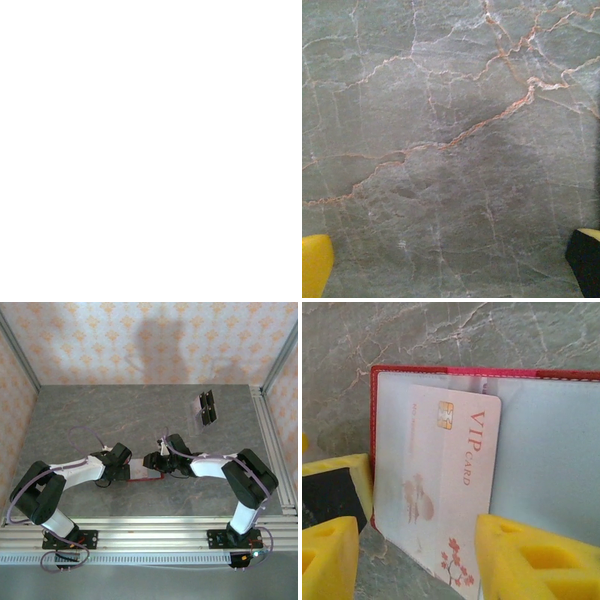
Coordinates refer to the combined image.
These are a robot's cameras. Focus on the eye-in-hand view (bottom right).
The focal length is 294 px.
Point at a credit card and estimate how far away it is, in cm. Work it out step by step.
Pixel: (452, 480)
Endpoints: (437, 576), (456, 391)
Apparent span = √((456 − 437)² + (576 − 391)²) = 186 px
Real span ≈ 8.8 cm
Distance from the camera = focal length × real span ÷ apparent span = 294 × 8.8 ÷ 186 = 13.9 cm
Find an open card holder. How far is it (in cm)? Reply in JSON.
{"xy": [569, 450], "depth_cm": 9.4}
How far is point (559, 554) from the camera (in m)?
0.069
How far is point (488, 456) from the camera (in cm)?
11.5
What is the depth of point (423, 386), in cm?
14.0
